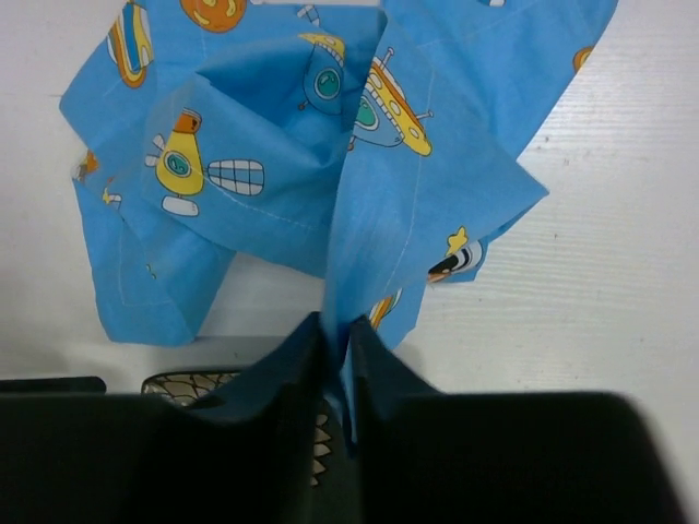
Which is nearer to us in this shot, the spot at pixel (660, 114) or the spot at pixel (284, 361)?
the spot at pixel (284, 361)

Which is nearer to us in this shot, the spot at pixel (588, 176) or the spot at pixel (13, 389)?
the spot at pixel (13, 389)

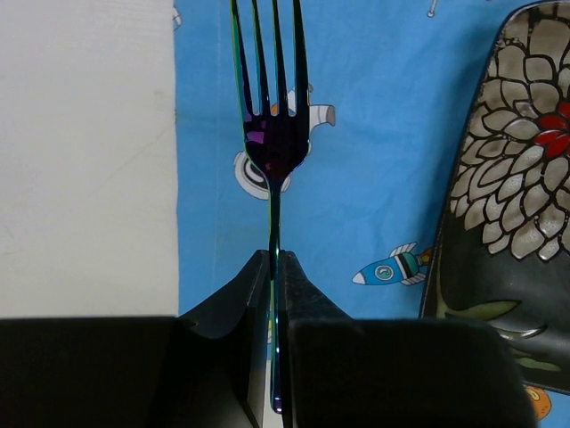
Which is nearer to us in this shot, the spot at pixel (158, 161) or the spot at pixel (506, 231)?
the spot at pixel (506, 231)

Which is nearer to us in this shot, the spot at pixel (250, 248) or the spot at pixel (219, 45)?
the spot at pixel (219, 45)

